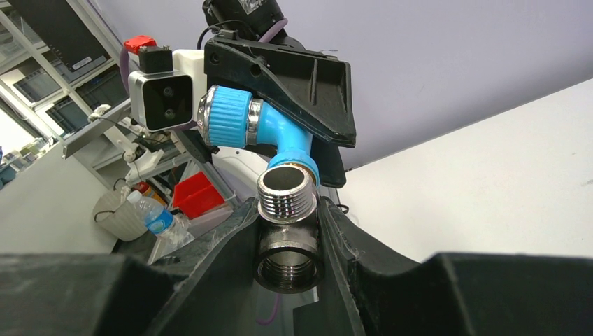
The point at (39, 187) to the point at (247, 190), how far? Measure in centimetres. Roughly is fine.
208

The point at (247, 190) and the point at (103, 190): how much farther off is the second one? Measure in centimetres. Roughly is fine.
173

Would you say the point at (559, 31) sits under 30 centimeters away from the camera? Yes or no?
no

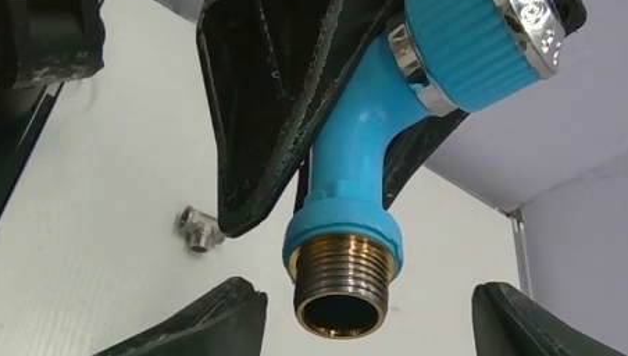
The point at (92, 223) to the point at (38, 248), how far? Measure in centimetres. Roughly is fine.
5

The point at (39, 242) and the point at (595, 77): how much farther off is the second one? Measure in centimetres. Roughly is fine.
30

Would you say the point at (27, 330) sits under 100 centimeters away from the camera? Yes or no?
yes

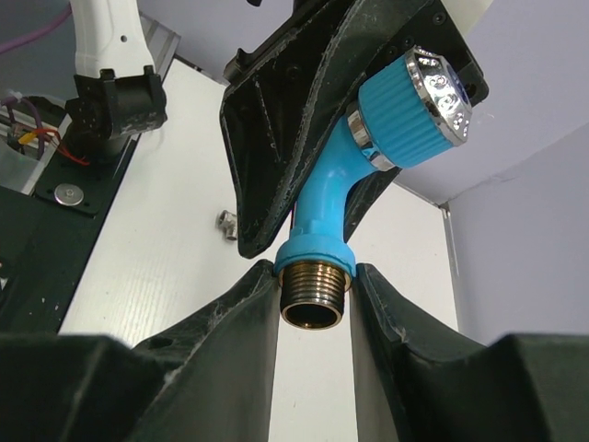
The point at (452, 342) to the point at (478, 97), how far? Measure in centimetres. Roughly is fine.
14

The point at (452, 342) and the point at (478, 97): how much farther off is the second one? Measure in centimetres. Roughly is fine.
10

Would you say the point at (136, 310) sits under 80 centimeters away from the camera? Yes or no?
yes

